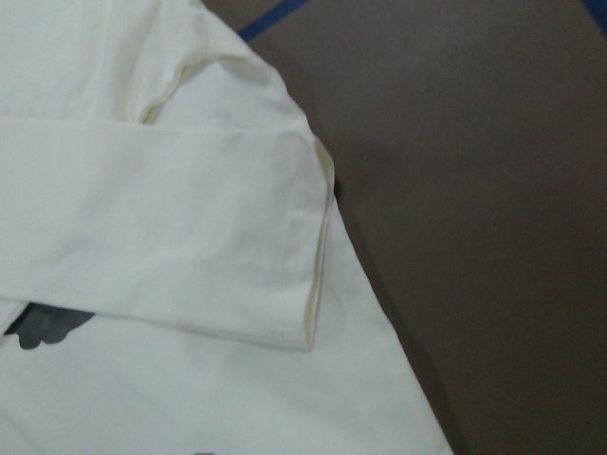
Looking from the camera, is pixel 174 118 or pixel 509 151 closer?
pixel 509 151

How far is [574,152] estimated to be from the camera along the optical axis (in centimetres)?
20.1

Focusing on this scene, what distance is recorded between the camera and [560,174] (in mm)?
202

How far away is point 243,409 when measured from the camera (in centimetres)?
24.6

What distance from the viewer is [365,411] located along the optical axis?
8.75 inches

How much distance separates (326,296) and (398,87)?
0.385ft

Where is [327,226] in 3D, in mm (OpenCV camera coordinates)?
(12, 0, 235)

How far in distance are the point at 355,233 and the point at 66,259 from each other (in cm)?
20.4

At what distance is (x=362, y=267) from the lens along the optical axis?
0.23 metres

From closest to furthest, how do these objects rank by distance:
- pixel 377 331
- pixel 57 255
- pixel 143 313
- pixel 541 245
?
pixel 541 245 → pixel 377 331 → pixel 143 313 → pixel 57 255

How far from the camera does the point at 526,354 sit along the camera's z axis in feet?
0.66

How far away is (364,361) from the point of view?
0.737 ft

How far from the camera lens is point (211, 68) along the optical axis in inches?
10.82

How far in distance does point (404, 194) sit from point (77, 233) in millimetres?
222

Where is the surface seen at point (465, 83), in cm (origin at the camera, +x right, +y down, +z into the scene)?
(8.1, -7.2, 22.1)

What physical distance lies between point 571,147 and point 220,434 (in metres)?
0.24

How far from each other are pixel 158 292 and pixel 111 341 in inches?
2.00

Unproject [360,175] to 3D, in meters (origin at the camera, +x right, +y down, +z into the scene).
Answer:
(0.030, -0.027, 0.236)

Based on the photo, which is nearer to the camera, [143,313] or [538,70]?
[538,70]

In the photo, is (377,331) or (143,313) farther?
(143,313)

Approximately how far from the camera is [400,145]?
23.0 cm

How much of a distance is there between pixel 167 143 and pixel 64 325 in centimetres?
14.5

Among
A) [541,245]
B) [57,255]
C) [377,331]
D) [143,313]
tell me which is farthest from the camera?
[57,255]
